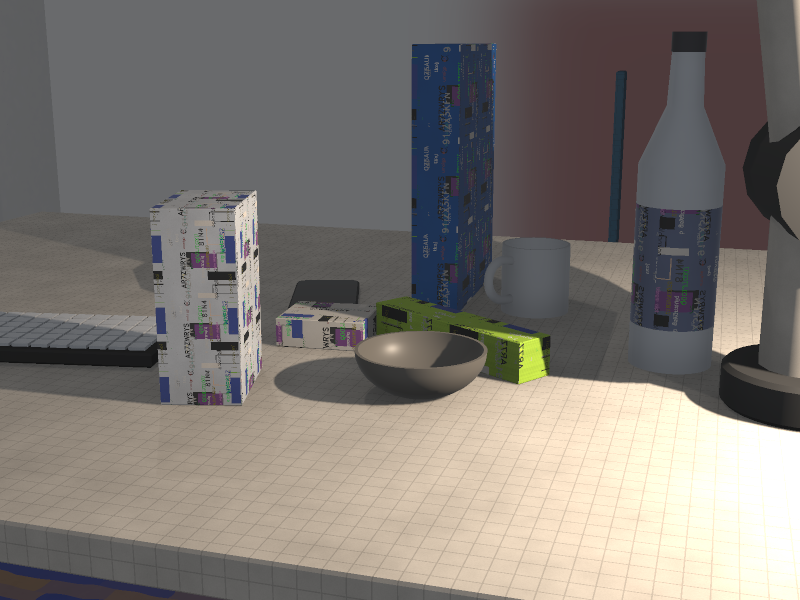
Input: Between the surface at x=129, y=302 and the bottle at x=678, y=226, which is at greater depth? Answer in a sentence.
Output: Between the bottle at x=678, y=226 and the surface at x=129, y=302, the one that lies farther from the camera is the surface at x=129, y=302.
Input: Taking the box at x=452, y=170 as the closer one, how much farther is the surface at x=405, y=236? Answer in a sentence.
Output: The additional distance from the camera to the surface at x=405, y=236, beyond the box at x=452, y=170, is 19.7 inches.
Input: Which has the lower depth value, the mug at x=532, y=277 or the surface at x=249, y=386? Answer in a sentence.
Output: Depth-wise, of the mug at x=532, y=277 and the surface at x=249, y=386, the nearer is the surface at x=249, y=386.
